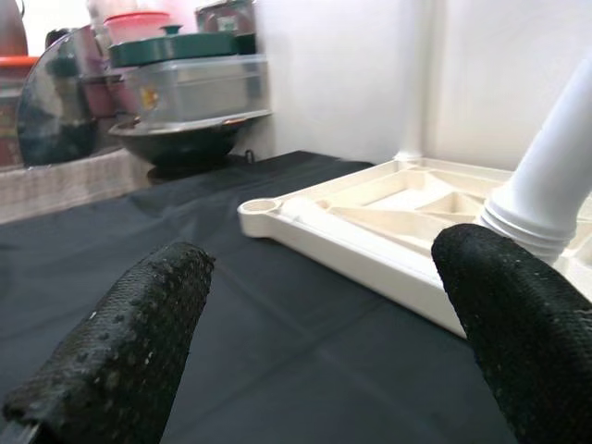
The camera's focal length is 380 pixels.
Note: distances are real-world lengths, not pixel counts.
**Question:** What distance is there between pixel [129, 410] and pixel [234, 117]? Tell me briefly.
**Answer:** Close to 93.6cm.

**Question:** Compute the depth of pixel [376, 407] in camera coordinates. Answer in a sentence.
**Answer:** It's about 23.2cm away.

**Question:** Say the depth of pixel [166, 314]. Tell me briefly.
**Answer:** About 7.3cm from the camera.

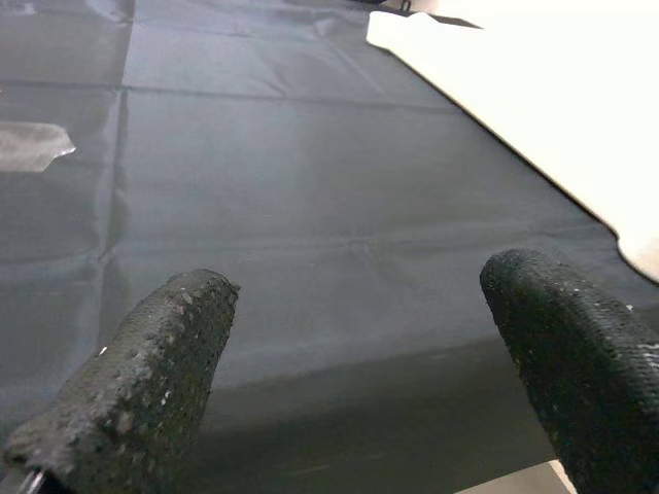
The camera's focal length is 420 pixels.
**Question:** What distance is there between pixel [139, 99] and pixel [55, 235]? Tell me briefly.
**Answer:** Close to 15.9cm.

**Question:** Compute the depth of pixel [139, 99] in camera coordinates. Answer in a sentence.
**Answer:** It's about 30.6cm away.

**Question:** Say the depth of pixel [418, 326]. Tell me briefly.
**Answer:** About 18.6cm from the camera.

